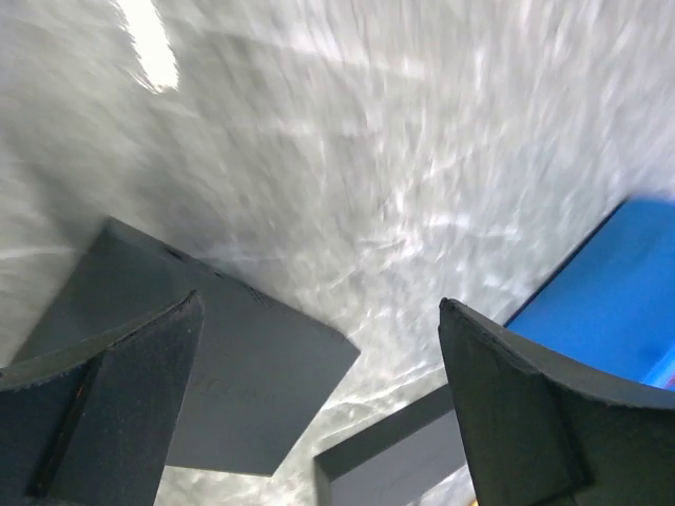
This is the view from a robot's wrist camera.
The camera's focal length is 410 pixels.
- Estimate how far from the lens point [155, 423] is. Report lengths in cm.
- 11cm
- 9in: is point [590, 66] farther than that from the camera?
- Yes
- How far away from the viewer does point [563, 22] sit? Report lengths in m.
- 0.28m
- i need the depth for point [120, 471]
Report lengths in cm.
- 10cm
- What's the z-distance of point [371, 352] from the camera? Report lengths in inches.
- 12in
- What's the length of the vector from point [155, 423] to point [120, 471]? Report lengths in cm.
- 2cm
